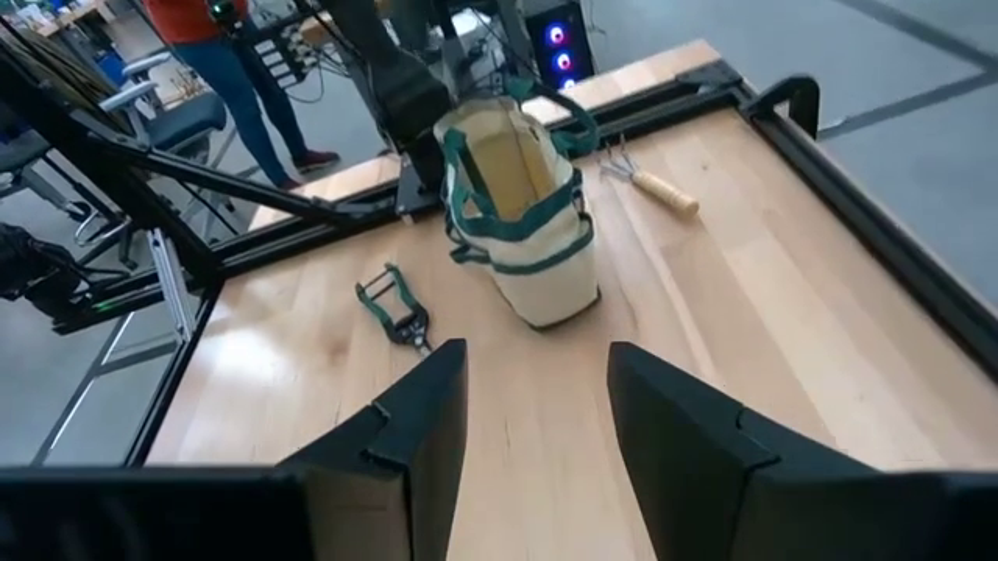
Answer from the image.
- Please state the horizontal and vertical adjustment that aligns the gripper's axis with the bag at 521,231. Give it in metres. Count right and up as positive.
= (0.006, -0.039)
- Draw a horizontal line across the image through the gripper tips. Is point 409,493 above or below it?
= below
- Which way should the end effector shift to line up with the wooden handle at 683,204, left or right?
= right
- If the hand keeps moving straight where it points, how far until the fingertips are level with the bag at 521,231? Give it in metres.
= 0.256
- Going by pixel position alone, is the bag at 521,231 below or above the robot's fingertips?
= above
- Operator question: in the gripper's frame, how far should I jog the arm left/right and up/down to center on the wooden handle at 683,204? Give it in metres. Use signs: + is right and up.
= (0.169, -0.048)
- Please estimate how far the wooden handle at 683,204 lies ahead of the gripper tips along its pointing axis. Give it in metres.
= 0.387
